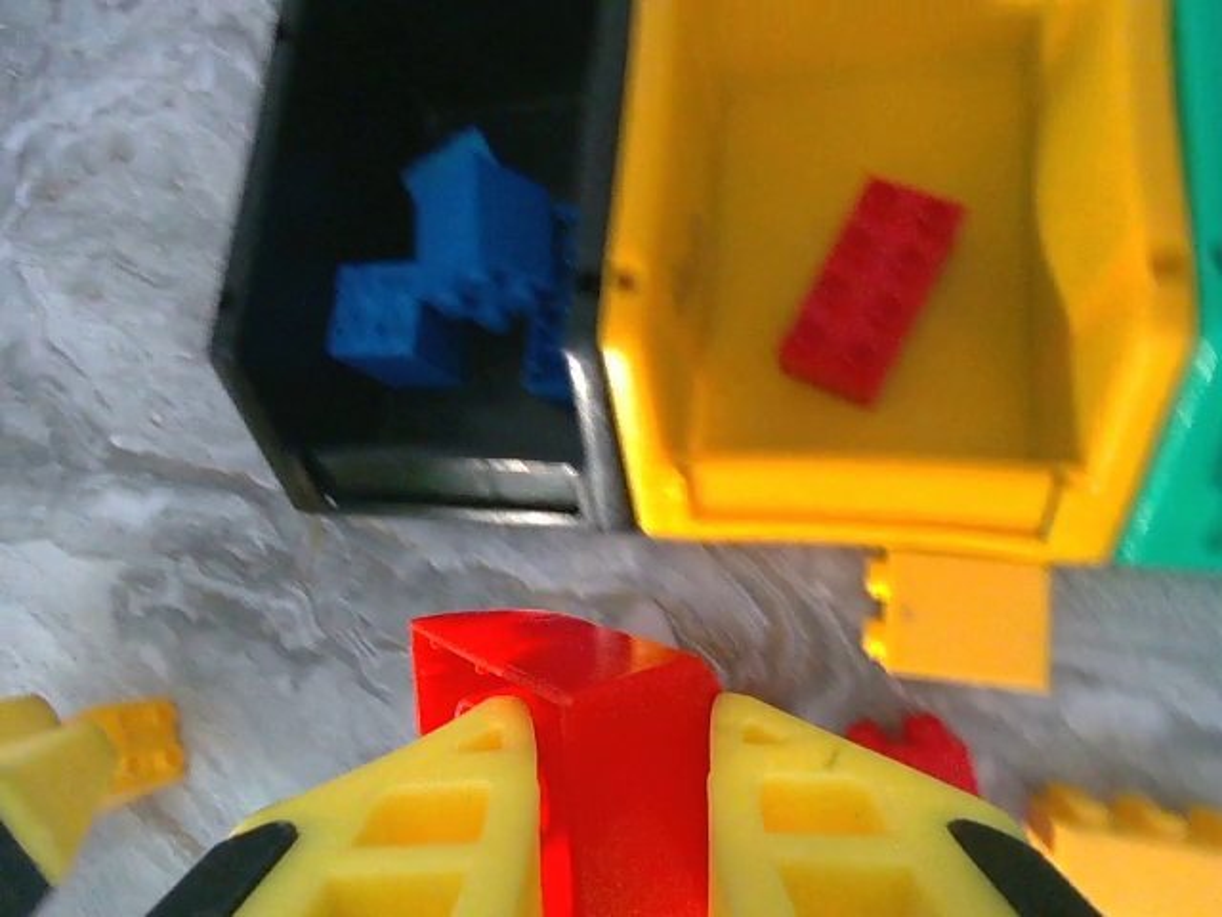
1. In image pixels, stepping by dx = x of the dark blue lego at pixel (388, 335) minus x of the red lego at pixel (881, 272) moves you which way, right or left?
Options: right | left
left
2. Where should a robot be, left or right of the black container at pixel (375, 81), to push it away from the side edge of the picture it's nearest?
Options: left | right
left
3. If a cloth were dragged sideways across the view toward the right, which would be the final one it met, the dark blue lego at pixel (388, 335) or the red lego at pixel (881, 272)?
Options: the red lego | the dark blue lego
the red lego
